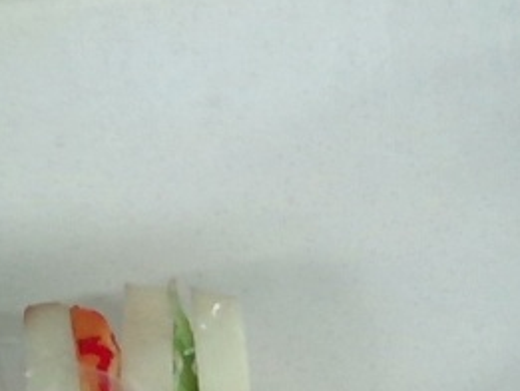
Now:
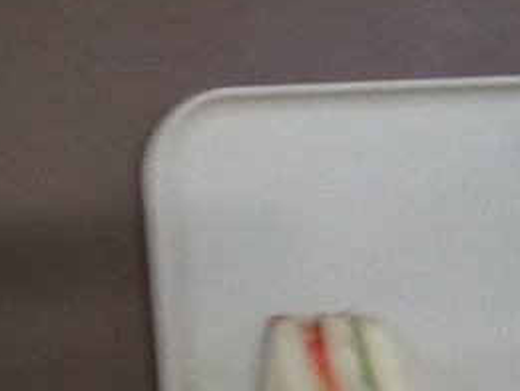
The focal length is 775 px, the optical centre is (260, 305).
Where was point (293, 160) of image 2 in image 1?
[89, 65]
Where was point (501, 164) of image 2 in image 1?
[391, 51]
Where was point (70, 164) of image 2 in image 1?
out of view
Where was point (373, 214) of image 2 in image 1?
[216, 136]
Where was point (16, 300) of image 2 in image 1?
out of view
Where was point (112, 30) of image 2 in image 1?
out of view
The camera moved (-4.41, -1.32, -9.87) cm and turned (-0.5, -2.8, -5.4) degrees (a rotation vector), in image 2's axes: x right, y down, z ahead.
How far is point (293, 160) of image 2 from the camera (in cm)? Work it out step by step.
Match in image 1: (89, 65)
Lens distortion: small
Corrected for the turn = (89, 65) rotated by (0.5, 2.8, 5.4) degrees = (151, 47)
Parallax in x = 151 - 293 = -142 px
Pixels from centre = 151 - 260 = -109 px
Depth = (focal length * move right - pixels from centre * move ahead) / parallax = (775 * (-4.41) - (-109) * (-9.87)) / (-142) = (-3417.75 - 1075.83) / (-142) = -4493.58 / (-142) = 31.6 cm
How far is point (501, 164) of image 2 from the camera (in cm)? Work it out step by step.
Match in image 1: (391, 51)
Lens distortion: small
Corrected for the turn = (391, 51) rotated by (0.5, 2.8, 5.4) degrees = (455, 56)
Parallax in y = 56 - 164 = -108 px
Pixels from centre = 56 - 305 = -249 px
Depth = (focal length * move down - pixels from centre * move ahead) / parallax = (775 * (-1.32) - (-249) * (-9.87)) / (-108) = (-1023 - 2457.63) / (-108) = -3480.63 / (-108) = 32.2 cm
